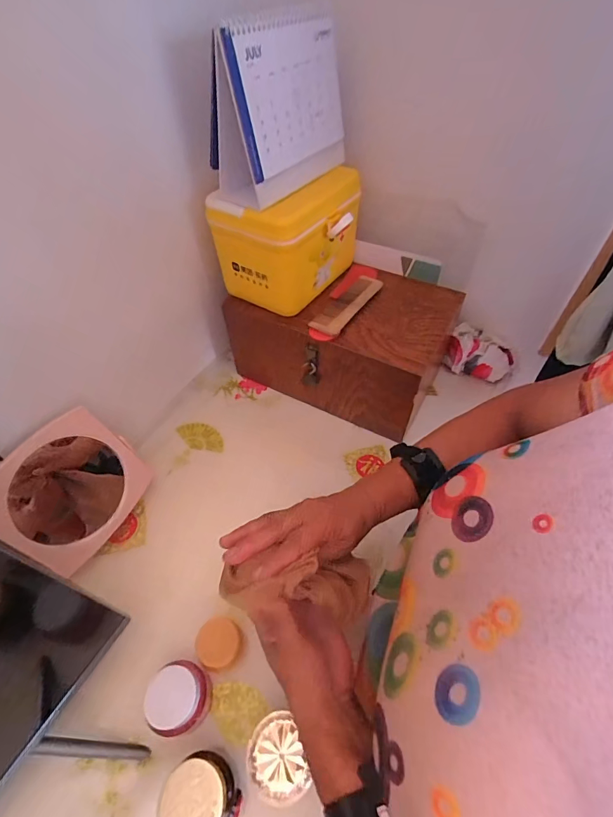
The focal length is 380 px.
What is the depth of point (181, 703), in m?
0.392
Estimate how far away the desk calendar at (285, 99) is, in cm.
49.7
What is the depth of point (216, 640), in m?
0.430
